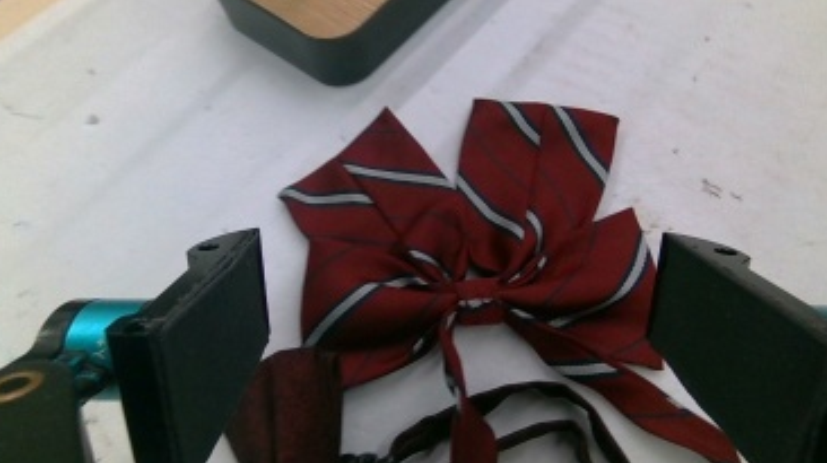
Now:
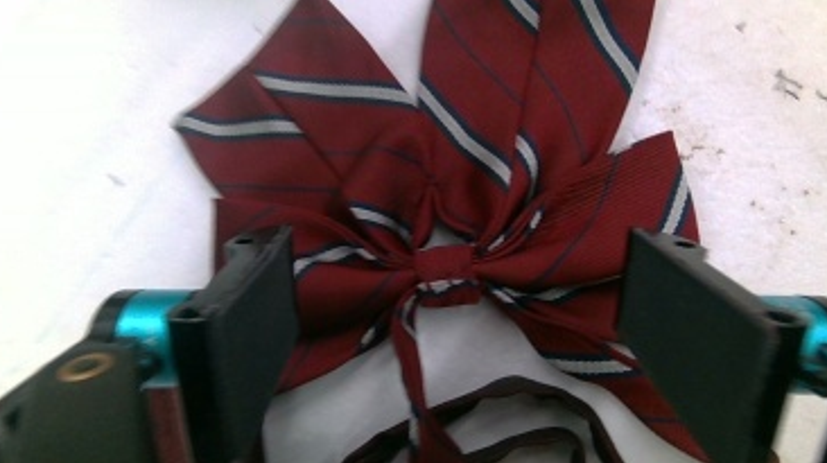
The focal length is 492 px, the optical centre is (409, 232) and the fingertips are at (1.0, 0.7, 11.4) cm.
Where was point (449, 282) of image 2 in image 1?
[481, 301]
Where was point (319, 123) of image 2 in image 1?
[386, 197]
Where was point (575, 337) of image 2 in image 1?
[573, 346]
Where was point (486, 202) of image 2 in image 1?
[506, 252]
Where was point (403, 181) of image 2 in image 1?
[445, 238]
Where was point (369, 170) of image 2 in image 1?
[422, 228]
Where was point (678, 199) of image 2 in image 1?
[640, 255]
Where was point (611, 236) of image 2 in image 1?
[596, 275]
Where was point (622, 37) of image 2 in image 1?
[596, 152]
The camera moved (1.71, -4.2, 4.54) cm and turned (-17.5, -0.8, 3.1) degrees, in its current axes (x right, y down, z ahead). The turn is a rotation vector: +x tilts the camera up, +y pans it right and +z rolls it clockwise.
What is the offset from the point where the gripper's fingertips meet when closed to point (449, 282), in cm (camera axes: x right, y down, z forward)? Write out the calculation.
Match in image 1: (481, 301)
Lens distortion: small
Without the rotation = (481, 301) rotated by (17.5, 0.8, -3.1) degrees = (488, 145)
Parallax in y = 145 − 282 = -137 px
Pixels from centre = 145 − 232 = -87 px
Depth = (focal length × move down − pixels from centre × move ahead) / parallax = (492 × (-4.2) − (-87) × 4.54) / (-137) = (-2066.4 − (-394.98)) / (-137) = -1671.42 / (-137) = 12.2 cm
Right of the camera = (x − centre x) × depth / focal length = (449 − 409) × 12.2 / 492 = 1.0 cm
Down from the camera = (y − centre y) × depth / focal length = (282 − 232) × 12.2 / 492 = 1.2 cm
Offset = (right, down, depth) − fingertips = (1.0, 1.2, 12.2) − (1.0, 0.7, 11.4) = (0.0, 0.5, 0.8) cm
Between the fingers? maybe
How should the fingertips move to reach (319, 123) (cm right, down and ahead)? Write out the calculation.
Match in image 1: (386, 197)
Lens distortion: small
Without the rotation = (386, 197) rotated by (17.5, 0.8, -3.1) degrees = (385, 39)
Parallax in y = 39 − 123 = -84 px
Pixels from centre = 39 − 232 = -193 px
Depth = (focal length × move down − pixels from centre × move ahead) / parallax = (492 × (-4.2) − (-193) × 4.54) / (-84) = (-2066.4 − (-876.22)) / (-84) = -1190.18 / (-84) = 14.2 cm
Right of the camera = (x − centre x) × depth / focal length = (319 − 409) × 14.2 / 492 = -2.6 cm
Down from the camera = (y − centre y) × depth / focal length = (123 − 232) × 14.2 / 492 = -3.1 cm
Offset = (right, down, depth) − fingertips = (-2.6, -3.1, 14.2) − (1.0, 0.7, 11.4) = (-3.6, -3.8, 2.8) cm
Between the fingers? no
